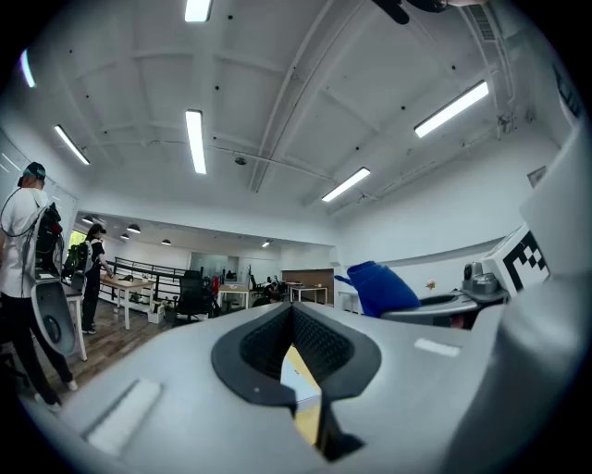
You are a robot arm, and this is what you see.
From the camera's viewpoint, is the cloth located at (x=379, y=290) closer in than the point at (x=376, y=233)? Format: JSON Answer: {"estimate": true}
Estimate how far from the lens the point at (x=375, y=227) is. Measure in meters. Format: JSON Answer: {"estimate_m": 3.49}
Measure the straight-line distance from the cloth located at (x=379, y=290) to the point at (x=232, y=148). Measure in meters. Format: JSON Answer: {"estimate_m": 3.31}
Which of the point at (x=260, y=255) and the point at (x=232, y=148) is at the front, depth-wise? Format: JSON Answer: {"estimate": "point at (x=232, y=148)"}
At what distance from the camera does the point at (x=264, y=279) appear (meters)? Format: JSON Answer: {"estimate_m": 5.95}
